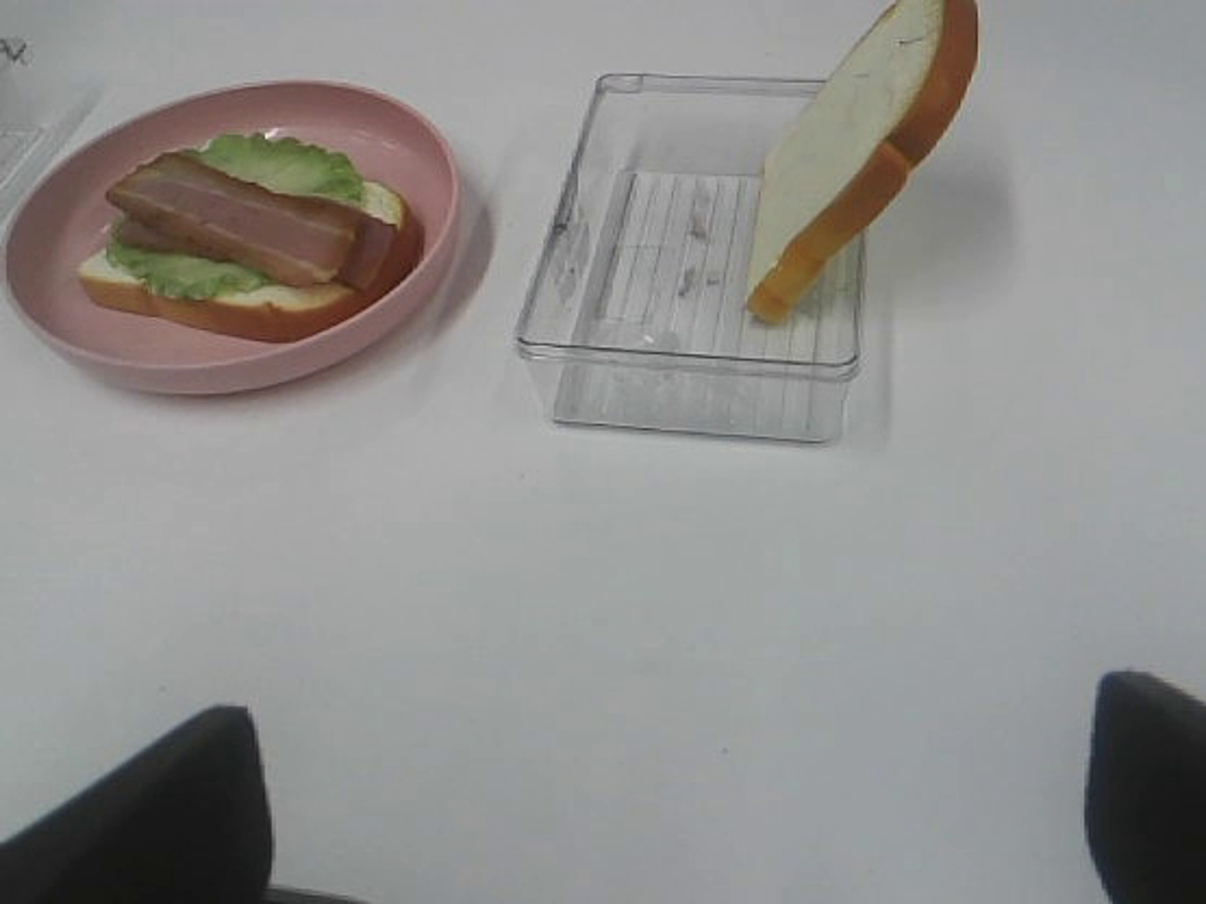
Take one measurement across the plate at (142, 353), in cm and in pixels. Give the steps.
Physical size ≈ 19.8 cm
Edge pixels: (19, 312), (456, 167)
Apparent size = √((456 - 19)² + (312 - 167)²) = 460 px
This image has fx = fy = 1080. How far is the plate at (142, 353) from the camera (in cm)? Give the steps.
Depth = focal length · physical size / apparent size = 1080 · 19.8 / 460 = 46.5 cm
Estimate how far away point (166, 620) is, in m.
0.401
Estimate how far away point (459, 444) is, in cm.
44.5
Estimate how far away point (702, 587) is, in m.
0.396
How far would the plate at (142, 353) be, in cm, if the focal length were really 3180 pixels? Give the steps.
Depth = focal length · physical size / apparent size = 3180 · 19.8 / 460 = 136.9 cm
